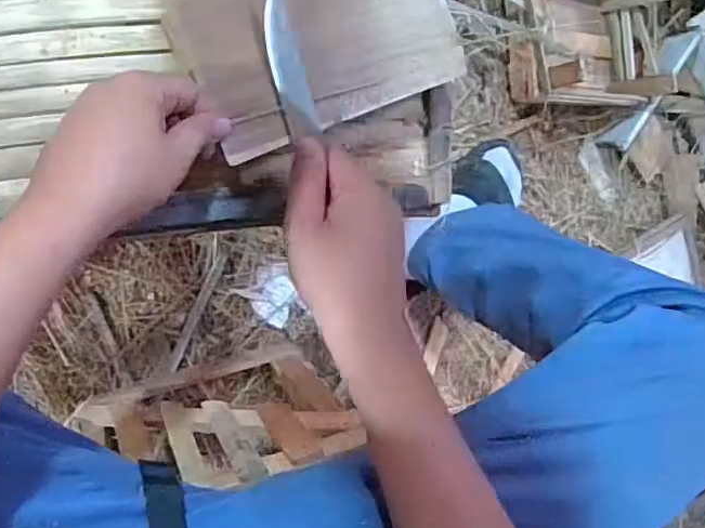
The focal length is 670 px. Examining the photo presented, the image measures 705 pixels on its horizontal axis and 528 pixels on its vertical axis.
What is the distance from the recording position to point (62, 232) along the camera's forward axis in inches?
10.98

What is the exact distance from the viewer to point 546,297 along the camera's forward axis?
637 millimetres

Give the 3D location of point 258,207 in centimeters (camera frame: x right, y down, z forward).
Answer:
(-6.5, -4.0, 46.3)

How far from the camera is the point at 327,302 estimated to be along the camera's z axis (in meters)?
0.394

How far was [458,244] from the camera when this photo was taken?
772 millimetres

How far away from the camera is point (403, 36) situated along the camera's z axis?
44.7 cm

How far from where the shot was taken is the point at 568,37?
1.004 meters

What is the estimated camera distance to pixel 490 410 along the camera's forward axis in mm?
523

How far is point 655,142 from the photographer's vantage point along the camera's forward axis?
3.621 ft

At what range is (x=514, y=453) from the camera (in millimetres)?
485
